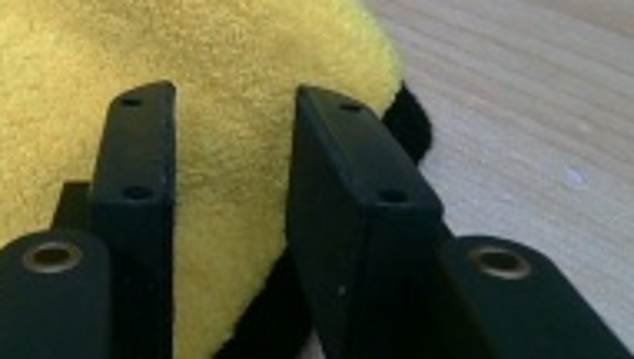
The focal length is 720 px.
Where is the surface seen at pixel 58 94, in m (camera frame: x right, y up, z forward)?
(-0.036, 0.012, 0.097)

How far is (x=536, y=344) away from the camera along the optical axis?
64 mm

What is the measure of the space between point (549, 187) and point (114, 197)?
80 millimetres

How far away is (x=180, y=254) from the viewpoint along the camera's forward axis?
0.304 feet

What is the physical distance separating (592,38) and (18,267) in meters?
0.115

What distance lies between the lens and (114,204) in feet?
0.225

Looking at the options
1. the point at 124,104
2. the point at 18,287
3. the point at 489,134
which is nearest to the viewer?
the point at 18,287

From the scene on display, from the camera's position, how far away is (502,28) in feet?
0.457

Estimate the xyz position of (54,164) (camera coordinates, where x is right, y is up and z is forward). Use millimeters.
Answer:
(-36, 2, 94)

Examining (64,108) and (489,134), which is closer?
(64,108)

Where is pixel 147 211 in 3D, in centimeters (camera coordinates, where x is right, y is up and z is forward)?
(-1.7, -0.3, 6.9)

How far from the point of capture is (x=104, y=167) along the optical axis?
0.246 ft

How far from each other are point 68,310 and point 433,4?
0.100 m

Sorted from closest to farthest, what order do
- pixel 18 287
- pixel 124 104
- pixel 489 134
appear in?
1. pixel 18 287
2. pixel 124 104
3. pixel 489 134

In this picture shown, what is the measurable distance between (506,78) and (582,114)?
0.045 feet

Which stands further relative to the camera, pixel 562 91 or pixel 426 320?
pixel 562 91

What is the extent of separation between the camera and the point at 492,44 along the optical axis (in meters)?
0.137

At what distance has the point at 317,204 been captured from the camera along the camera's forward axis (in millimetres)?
85

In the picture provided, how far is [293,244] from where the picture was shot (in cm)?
9.3

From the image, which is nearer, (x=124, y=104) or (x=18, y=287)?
(x=18, y=287)

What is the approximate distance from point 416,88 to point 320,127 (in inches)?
1.82

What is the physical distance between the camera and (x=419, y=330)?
0.077 m

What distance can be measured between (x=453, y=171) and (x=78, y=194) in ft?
0.214
